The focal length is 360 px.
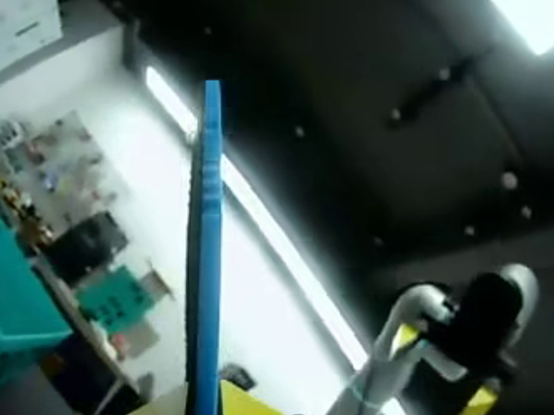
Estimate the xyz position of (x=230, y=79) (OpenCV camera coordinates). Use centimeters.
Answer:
(-43.6, -132.7, 346.7)

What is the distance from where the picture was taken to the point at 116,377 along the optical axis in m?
2.26

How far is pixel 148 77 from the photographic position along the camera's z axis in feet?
10.70

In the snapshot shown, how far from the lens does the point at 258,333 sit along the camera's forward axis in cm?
317.2

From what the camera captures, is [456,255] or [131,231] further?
[131,231]

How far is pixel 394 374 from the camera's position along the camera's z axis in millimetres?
592

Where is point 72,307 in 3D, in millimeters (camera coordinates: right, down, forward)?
(-1389, 671, 2064)

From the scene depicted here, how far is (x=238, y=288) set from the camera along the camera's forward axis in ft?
10.67

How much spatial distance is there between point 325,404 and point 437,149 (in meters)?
2.61

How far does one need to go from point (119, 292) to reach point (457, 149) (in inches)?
107.51

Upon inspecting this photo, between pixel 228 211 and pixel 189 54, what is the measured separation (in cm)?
173.9

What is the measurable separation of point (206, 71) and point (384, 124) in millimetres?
1918

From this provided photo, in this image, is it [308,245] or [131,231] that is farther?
[308,245]

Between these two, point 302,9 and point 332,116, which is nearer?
point 302,9

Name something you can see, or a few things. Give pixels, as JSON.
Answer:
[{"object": "insole", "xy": [203, 258]}]

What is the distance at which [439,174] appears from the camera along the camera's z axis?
2.43m

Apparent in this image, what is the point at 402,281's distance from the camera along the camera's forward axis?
2971mm

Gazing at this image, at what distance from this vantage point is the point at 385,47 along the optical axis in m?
2.17
